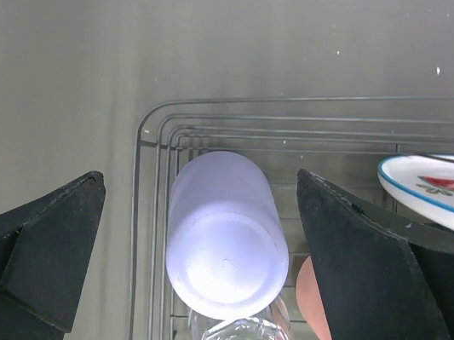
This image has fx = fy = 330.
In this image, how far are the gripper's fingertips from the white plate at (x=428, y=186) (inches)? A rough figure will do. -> 8 inches
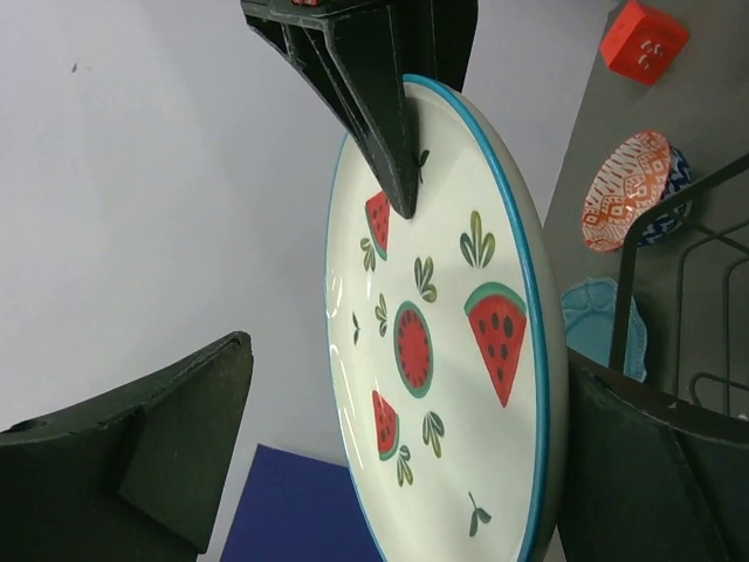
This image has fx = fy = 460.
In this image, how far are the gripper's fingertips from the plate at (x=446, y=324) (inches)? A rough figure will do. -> 1 inch
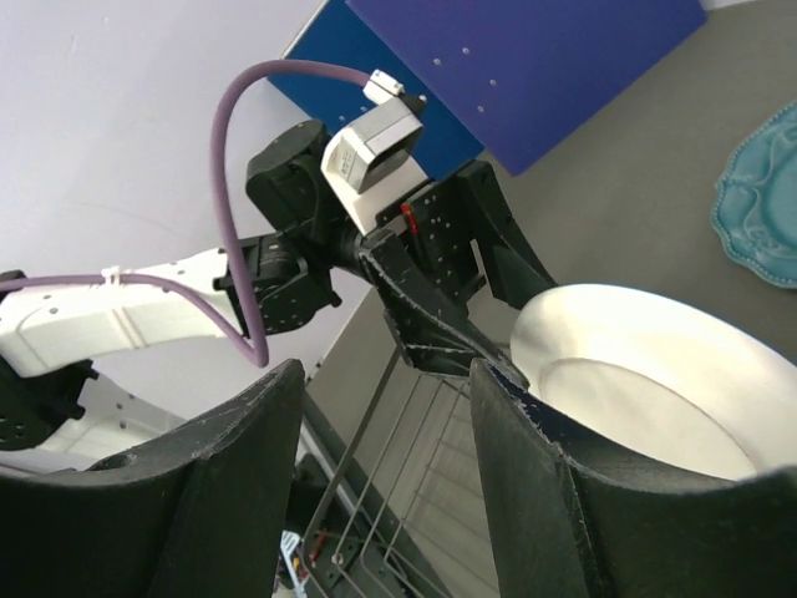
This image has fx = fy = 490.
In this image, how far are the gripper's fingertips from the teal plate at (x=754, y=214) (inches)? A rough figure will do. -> 16 inches
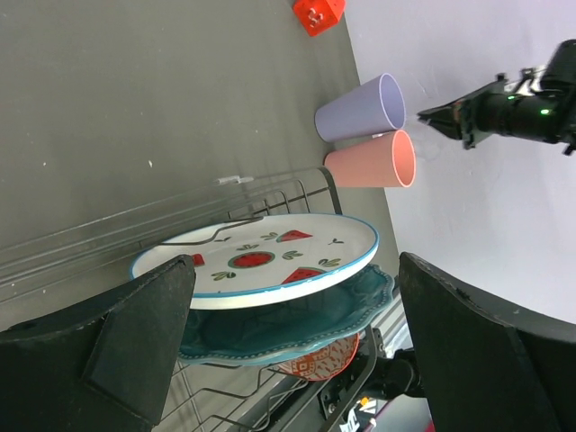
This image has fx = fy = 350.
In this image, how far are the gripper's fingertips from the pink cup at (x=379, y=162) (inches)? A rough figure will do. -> 16 inches
